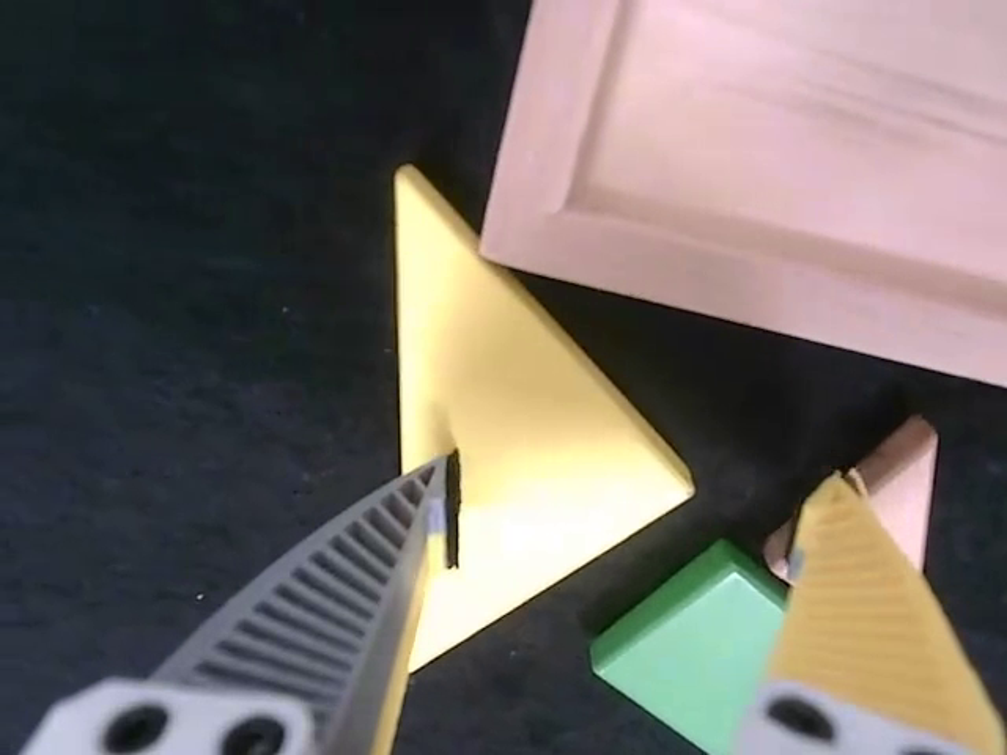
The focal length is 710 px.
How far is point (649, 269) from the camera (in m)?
0.106
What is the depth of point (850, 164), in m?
0.103
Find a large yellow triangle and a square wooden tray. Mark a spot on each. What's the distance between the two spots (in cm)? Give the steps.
Large yellow triangle: at (518, 425), depth ≈ 12.4 cm
Square wooden tray: at (757, 203), depth ≈ 10.5 cm
Gap in the image plane ≈ 4.8 cm
Depth gap = 12.4 − 10.5 = 1.9 cm
Total distance = √(gap in the image plane² + depth gap²) = √(4.8² + 1.9²) = 5.2 cm
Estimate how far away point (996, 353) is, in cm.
11.0
